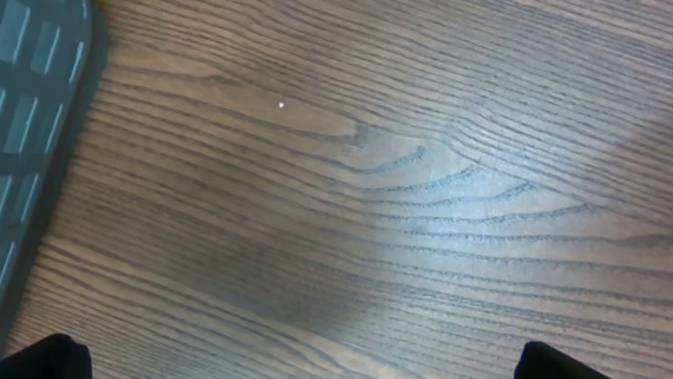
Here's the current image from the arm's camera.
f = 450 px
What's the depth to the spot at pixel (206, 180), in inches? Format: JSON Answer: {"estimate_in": 10.0}
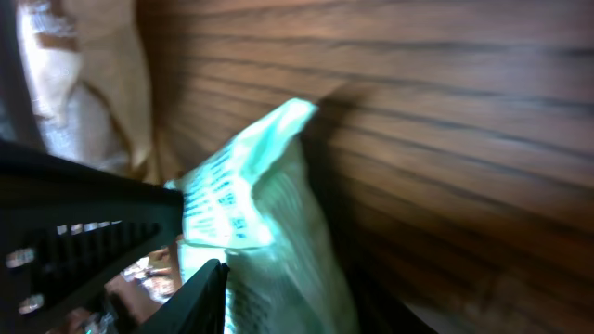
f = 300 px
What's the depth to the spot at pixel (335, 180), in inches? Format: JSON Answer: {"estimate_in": 3.5}
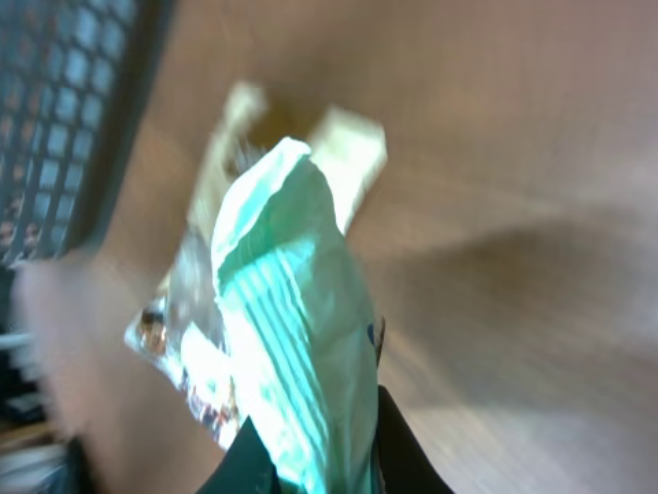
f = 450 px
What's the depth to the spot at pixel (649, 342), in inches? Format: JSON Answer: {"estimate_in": 6.3}
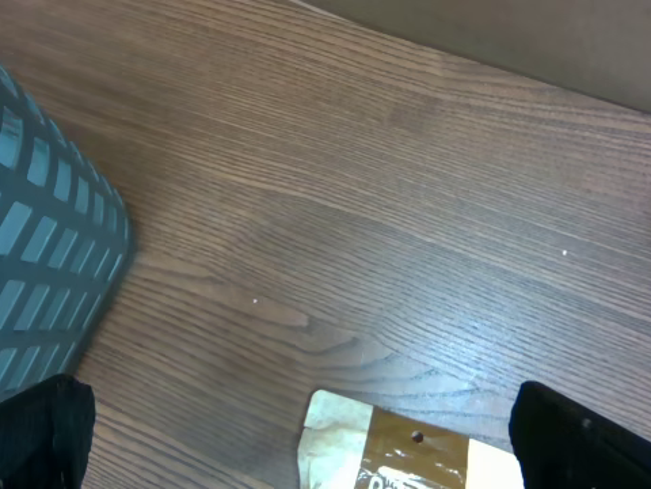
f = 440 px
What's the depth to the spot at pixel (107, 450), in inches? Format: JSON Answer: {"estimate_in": 12.5}
